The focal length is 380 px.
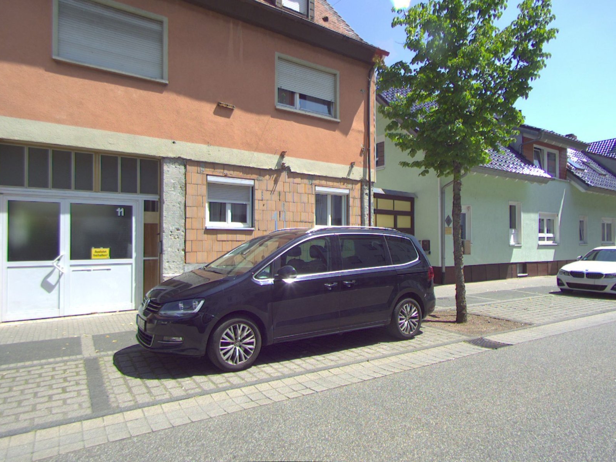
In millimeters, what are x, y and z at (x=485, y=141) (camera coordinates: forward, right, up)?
(7433, 3379, 1641)

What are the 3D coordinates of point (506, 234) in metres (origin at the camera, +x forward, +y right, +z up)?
(16.60, 8.44, -0.16)

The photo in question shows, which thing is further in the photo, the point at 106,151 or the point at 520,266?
the point at 520,266

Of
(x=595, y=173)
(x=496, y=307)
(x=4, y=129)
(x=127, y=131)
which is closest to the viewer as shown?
(x=4, y=129)

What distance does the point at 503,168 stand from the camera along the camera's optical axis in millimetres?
14373

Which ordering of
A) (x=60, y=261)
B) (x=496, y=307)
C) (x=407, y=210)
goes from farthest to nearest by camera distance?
(x=407, y=210) > (x=496, y=307) > (x=60, y=261)

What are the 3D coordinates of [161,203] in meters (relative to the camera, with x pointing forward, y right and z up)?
(8.20, -3.24, 0.58)

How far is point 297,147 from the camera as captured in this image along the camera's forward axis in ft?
33.7

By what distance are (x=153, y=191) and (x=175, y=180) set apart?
549 mm

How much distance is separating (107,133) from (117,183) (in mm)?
1013

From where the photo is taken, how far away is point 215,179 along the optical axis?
895 cm

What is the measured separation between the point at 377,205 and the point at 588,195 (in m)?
14.7

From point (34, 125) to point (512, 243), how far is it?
17101mm

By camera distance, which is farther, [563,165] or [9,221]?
[563,165]

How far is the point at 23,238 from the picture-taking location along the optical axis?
6.96 metres

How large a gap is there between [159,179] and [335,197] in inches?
236

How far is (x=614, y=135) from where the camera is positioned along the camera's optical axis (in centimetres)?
3679

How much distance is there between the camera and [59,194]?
7.29 metres

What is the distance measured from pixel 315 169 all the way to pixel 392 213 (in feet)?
14.6

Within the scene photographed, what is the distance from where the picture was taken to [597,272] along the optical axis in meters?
11.1

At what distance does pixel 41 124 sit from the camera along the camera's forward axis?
689 centimetres

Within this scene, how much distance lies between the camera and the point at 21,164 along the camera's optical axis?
6.93m
